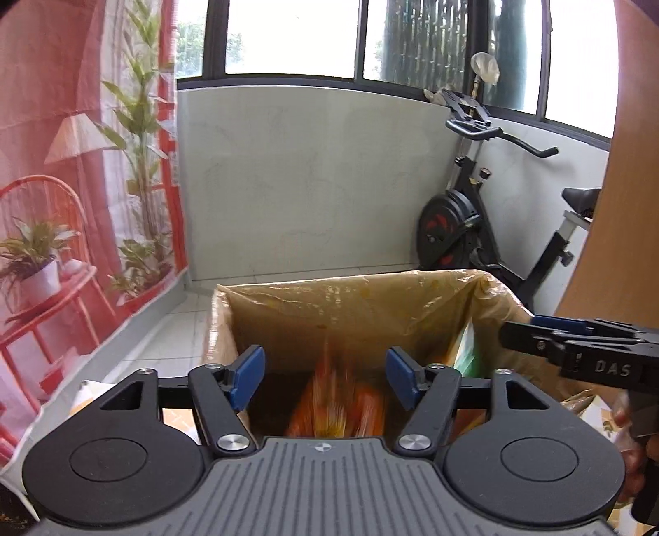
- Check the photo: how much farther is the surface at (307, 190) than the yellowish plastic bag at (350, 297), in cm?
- ~122.1 cm
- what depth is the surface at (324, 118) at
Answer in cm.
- ~133.7 cm
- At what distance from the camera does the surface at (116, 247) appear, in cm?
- ~85.0 cm
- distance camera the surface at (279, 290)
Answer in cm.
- ~27.4 cm
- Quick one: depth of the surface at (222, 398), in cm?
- ~7.9 cm
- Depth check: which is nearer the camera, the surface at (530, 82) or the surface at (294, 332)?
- the surface at (294, 332)
